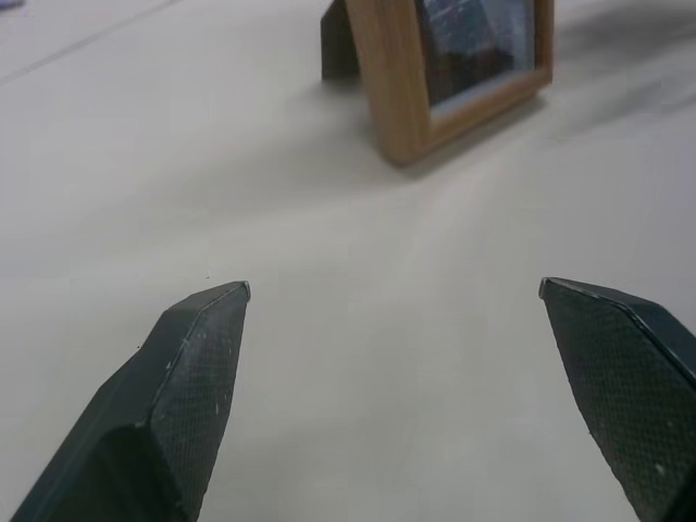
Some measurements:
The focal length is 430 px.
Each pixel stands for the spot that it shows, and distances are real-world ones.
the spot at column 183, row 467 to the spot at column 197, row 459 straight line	0.6 cm.
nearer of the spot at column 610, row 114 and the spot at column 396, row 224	The spot at column 396, row 224.
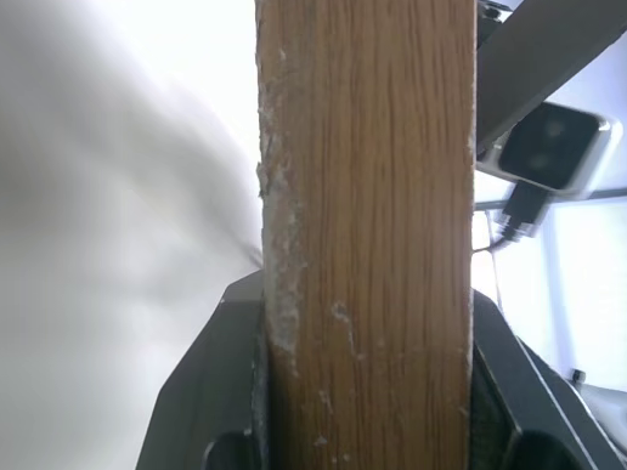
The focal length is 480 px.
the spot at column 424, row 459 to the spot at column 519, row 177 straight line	20.9 cm.
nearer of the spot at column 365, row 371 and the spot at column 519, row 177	The spot at column 365, row 371.
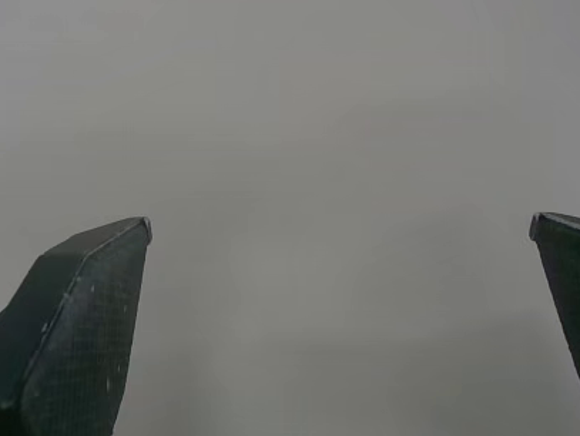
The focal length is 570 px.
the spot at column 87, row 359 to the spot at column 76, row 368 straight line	0.4 cm.
